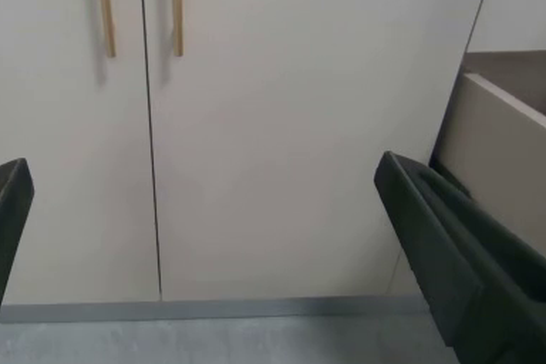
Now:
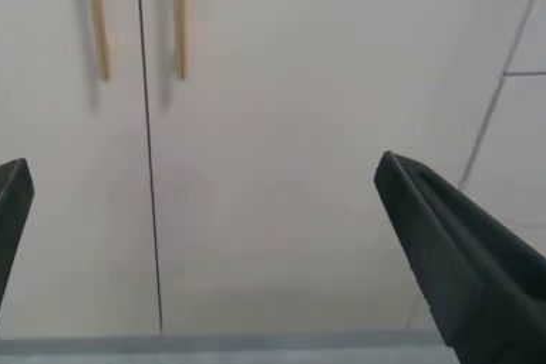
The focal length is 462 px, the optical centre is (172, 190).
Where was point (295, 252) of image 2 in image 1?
[283, 220]
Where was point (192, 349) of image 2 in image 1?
[190, 318]
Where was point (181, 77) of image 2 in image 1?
[178, 54]
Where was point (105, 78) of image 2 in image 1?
[112, 56]
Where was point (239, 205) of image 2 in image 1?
[232, 175]
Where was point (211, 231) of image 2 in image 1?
[206, 199]
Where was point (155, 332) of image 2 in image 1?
[155, 298]
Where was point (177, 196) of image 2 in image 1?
[175, 167]
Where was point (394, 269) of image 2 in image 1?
[375, 236]
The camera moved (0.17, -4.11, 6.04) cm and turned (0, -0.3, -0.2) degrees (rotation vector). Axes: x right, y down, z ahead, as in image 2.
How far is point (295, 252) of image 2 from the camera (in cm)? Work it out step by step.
In image 1: (283, 220)
Lens distortion: small
With the camera's turn undone = (283, 220) rotated by (0, 0.3, 0.2) degrees = (285, 220)
Disparity in y = 220 − 252 = -32 px
Pixels from centre = 220 − 190 = 30 px
Depth = (focal length × move down − pixels from centre × move ahead) ÷ disparity = (462 × (-4.11) − 30 × 6.04) ÷ (-32) = (-1898.82 − 181.2) ÷ (-32) = -2080.02 ÷ (-32) = 65.0 cm
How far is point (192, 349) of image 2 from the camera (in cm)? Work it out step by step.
In image 1: (190, 318)
Lens distortion: small
With the camera's turn undone = (190, 318) rotated by (0, 0.3, 0.2) degrees = (192, 318)
Disparity in y = 318 − 349 = -31 px
Pixels from centre = 318 − 190 = 128 px
Depth = (focal length × move down − pixels from centre × move ahead) ÷ disparity = (462 × (-4.11) − 128 × 6.04) ÷ (-31) = (-1898.82 − 773.12) ÷ (-31) = -2671.94 ÷ (-31) = 86.2 cm
